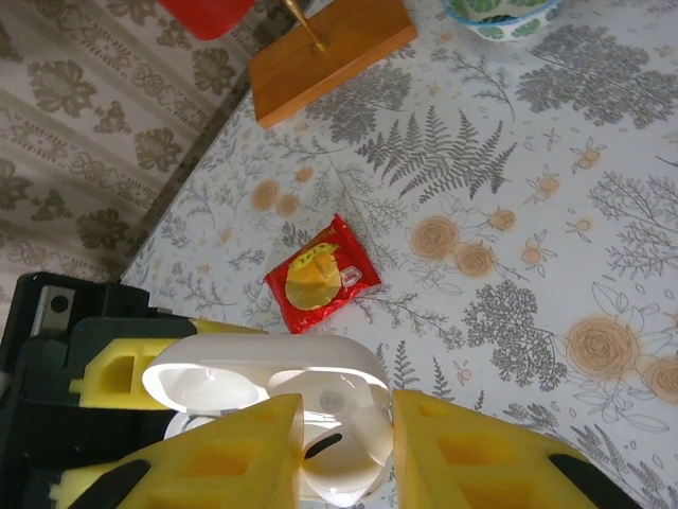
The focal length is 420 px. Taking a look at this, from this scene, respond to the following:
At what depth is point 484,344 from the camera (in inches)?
12.21

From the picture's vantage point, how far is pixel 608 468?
0.821ft

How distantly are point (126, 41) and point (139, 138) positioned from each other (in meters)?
0.122

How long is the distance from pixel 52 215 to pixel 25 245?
51 mm

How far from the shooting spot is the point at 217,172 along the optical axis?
54.1 cm

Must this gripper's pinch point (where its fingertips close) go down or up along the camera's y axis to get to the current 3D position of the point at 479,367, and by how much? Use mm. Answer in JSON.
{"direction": "down", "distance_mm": 48}

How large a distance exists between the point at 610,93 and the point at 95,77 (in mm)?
560

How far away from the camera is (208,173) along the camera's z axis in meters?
0.551

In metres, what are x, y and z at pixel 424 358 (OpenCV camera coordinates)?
(0.065, 0.083, 0.328)

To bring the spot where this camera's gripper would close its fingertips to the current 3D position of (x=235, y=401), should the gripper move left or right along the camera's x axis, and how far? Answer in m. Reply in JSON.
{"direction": "left", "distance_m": 0.029}

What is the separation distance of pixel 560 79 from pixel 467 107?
0.080 metres

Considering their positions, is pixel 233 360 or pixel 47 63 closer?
pixel 233 360

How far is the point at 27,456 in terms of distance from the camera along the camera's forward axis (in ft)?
0.467

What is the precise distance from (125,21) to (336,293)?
434 mm

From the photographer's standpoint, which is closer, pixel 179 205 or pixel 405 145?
pixel 405 145

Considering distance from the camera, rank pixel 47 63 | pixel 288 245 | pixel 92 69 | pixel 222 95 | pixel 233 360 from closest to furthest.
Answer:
pixel 233 360 < pixel 288 245 < pixel 47 63 < pixel 92 69 < pixel 222 95

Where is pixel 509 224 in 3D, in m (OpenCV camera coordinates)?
(0.134, -0.024, 0.332)

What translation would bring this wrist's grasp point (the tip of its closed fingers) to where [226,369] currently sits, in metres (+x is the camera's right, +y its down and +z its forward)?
(-0.029, -0.008, 0.005)

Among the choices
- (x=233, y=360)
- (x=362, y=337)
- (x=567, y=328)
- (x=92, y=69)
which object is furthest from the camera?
(x=92, y=69)

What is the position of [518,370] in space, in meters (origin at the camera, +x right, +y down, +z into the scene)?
(0.126, 0.083, 0.293)

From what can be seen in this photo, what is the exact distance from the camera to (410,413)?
78 mm

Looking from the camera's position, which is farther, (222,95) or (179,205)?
(222,95)

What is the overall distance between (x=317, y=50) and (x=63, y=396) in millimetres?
472

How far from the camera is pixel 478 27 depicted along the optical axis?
0.352 metres

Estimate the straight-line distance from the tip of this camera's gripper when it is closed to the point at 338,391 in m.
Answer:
0.005

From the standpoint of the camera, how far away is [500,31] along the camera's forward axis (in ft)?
1.146

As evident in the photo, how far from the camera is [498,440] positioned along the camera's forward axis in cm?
6.9
